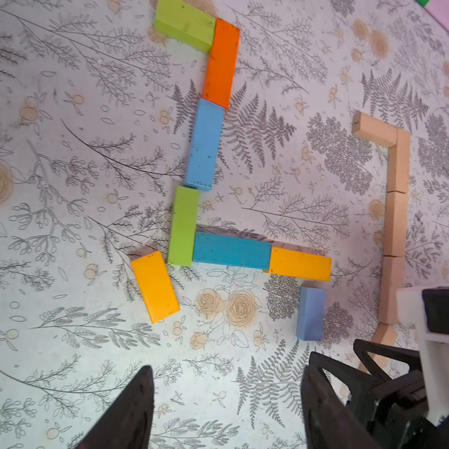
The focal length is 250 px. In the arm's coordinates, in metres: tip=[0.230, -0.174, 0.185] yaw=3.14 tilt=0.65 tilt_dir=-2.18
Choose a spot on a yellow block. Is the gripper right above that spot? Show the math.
Yellow block: pixel (150, 268)
Where the gripper would land: (164, 297)
Error right in the picture ~ -0.013 m
Error up in the picture ~ 0.026 m
Picture right, in the arm's axes = (cos(yaw), sin(yaw)) = (cos(3.14), sin(3.14)) = (-1.000, 0.002)
Picture up, in the arm's axes = (-sin(yaw), cos(yaw)) = (-0.002, -1.000)
Move = error right * picture right + error up * picture up = -0.013 * (-1.000, 0.002) + 0.026 * (-0.002, -1.000) = (0.013, -0.026) m
New position = tip + move = (0.230, -0.174) + (0.013, -0.026) = (0.243, -0.200) m
Distance to move = sqrt(0.013**2 + (-0.026)**2) = 0.029 m
Lined up (within 0.02 m)? 0.029 >= 0.02, so no
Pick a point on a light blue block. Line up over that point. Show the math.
Light blue block: pixel (312, 296)
Where the gripper would land: (164, 297)
Error right in the picture ~ 0.179 m
Error up in the picture ~ -0.014 m
Picture right, in the arm's axes = (cos(yaw), sin(yaw)) = (cos(3.14), sin(3.14)) = (-1.000, 0.002)
Picture up, in the arm's axes = (-sin(yaw), cos(yaw)) = (-0.002, -1.000)
Move = error right * picture right + error up * picture up = 0.179 * (-1.000, 0.002) + (-0.014) * (-0.002, -1.000) = (-0.179, 0.014) m
New position = tip + move = (0.230, -0.174) + (-0.179, 0.014) = (0.051, -0.160) m
Distance to move = sqrt((-0.179)**2 + 0.014**2) = 0.180 m
Lined up before the move (within 0.02 m)? 0.180 >= 0.02, so no
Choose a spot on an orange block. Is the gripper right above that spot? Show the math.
Orange block: pixel (225, 47)
Where the gripper would land: (164, 297)
Error right in the picture ~ 0.063 m
Error up in the picture ~ 0.248 m
Picture right, in the arm's axes = (cos(yaw), sin(yaw)) = (cos(3.14), sin(3.14)) = (-1.000, 0.002)
Picture up, in the arm's axes = (-sin(yaw), cos(yaw)) = (-0.002, -1.000)
Move = error right * picture right + error up * picture up = 0.063 * (-1.000, 0.002) + 0.248 * (-0.002, -1.000) = (-0.063, -0.248) m
New position = tip + move = (0.230, -0.174) + (-0.063, -0.248) = (0.167, -0.422) m
Distance to move = sqrt((-0.063)**2 + (-0.248)**2) = 0.256 m
Lined up (within 0.02 m)? 0.256 >= 0.02, so no
